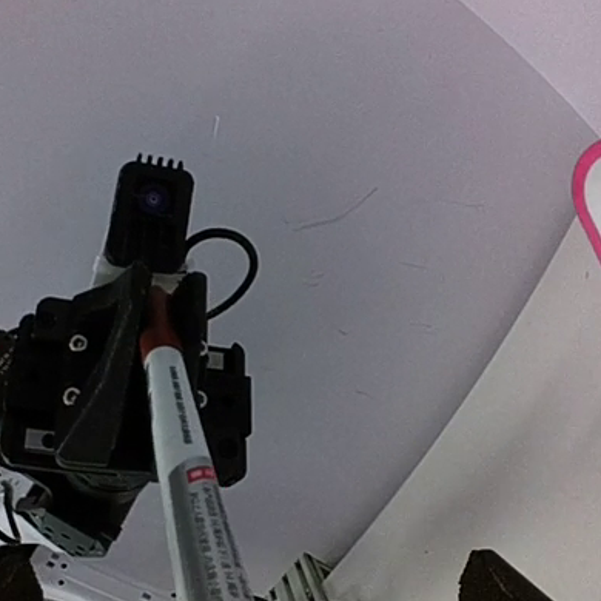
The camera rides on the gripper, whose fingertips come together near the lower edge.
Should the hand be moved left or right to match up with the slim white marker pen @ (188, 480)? Left.
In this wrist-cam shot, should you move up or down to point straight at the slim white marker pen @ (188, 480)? Up.
